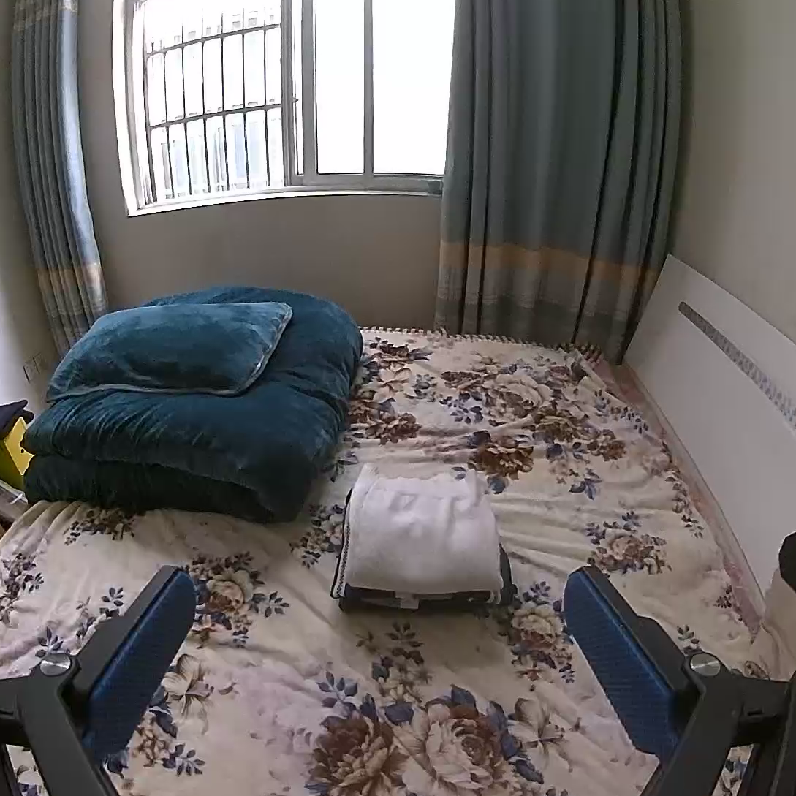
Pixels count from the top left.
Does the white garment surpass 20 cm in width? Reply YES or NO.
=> YES.
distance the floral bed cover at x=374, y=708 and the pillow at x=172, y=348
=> Roughly 91.9 cm.
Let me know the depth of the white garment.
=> Looks like 74.5 cm.
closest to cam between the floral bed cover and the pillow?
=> The floral bed cover.
